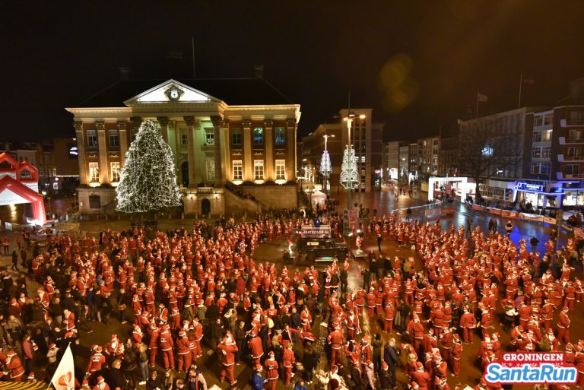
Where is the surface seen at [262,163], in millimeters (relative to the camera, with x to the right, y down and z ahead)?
(-3883, -4236, 45719)

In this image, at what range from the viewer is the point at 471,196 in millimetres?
52062

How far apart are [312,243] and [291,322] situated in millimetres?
10006

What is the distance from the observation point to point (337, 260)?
21672mm

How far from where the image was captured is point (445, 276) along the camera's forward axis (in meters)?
15.1

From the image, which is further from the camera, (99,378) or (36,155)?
(36,155)

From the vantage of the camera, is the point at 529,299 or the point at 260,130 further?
the point at 260,130

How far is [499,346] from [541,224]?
2980 centimetres

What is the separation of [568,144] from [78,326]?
53644 mm

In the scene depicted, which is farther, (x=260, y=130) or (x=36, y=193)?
(x=260, y=130)

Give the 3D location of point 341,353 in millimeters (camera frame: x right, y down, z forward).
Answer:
(1584, 5133, 11133)

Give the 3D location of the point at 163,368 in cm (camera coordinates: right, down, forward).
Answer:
(-423, 572, 1138)

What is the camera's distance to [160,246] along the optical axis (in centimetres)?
2141

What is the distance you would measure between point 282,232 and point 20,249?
1888 cm

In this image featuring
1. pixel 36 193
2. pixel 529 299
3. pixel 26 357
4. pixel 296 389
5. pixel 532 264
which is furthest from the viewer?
pixel 36 193

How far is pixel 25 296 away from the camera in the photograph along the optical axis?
14.9 m

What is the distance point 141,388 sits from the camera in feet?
34.3

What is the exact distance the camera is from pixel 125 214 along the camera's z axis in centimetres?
3956

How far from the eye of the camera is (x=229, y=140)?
147 ft

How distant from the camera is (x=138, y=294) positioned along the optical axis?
14.2 m

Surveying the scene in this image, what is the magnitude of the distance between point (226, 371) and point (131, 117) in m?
37.0

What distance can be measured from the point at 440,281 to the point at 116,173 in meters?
42.7

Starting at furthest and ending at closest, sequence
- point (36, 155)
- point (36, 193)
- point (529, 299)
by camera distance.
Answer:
point (36, 155) → point (36, 193) → point (529, 299)
